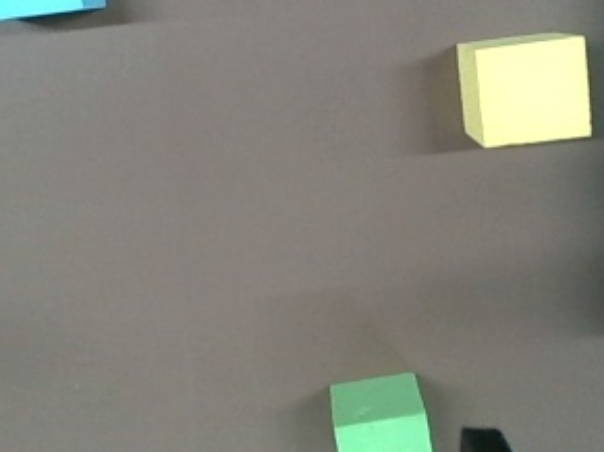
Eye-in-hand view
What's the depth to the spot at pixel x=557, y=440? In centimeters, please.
59.7
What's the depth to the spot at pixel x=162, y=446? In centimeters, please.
60.1
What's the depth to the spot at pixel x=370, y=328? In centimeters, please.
57.3
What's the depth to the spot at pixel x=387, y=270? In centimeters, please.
56.1
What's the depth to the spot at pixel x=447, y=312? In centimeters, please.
56.9
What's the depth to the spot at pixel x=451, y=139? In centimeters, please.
53.4
